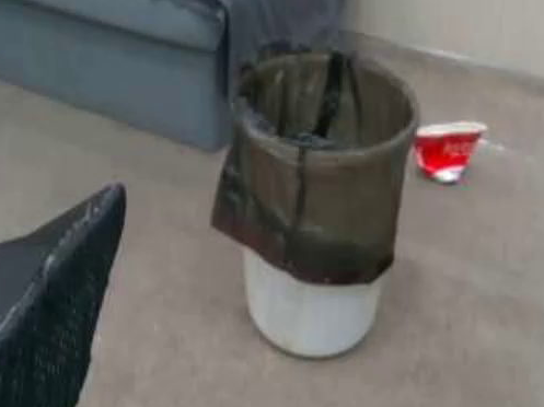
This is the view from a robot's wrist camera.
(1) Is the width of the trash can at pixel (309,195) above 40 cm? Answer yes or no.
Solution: No
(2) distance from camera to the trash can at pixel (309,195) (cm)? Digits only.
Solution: 60.0
